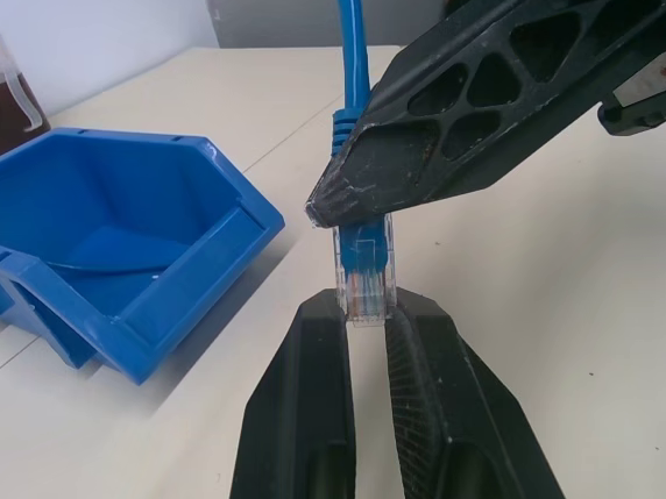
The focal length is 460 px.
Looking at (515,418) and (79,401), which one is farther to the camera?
(79,401)

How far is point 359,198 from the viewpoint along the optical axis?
0.078 meters

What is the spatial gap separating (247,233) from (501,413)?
0.201 m

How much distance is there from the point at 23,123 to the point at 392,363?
0.633 metres

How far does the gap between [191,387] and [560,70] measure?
0.209m

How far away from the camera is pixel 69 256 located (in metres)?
0.335

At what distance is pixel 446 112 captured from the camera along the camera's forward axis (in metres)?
0.071

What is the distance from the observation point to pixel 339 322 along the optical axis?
0.077m

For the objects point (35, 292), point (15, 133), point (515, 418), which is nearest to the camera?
point (515, 418)

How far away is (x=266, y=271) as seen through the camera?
0.288 metres

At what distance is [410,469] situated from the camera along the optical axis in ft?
0.224

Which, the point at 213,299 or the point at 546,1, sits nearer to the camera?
the point at 546,1

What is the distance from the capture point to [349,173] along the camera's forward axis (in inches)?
3.04

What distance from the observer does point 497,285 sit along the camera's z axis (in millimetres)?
241

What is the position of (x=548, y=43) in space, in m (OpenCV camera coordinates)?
(0.032, -0.031, 0.069)

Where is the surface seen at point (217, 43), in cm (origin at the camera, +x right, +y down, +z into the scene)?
(-22.6, -40.6, 90.6)

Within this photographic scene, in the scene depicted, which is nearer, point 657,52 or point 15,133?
point 657,52

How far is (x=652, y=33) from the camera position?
6.9 centimetres

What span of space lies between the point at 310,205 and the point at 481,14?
40mm

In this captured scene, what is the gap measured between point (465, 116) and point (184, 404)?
0.196m

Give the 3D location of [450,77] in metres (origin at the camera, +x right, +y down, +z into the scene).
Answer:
(0.018, -0.027, 0.071)

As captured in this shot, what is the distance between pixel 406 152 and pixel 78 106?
745 mm

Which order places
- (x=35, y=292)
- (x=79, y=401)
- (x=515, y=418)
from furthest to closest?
(x=79, y=401) > (x=35, y=292) > (x=515, y=418)
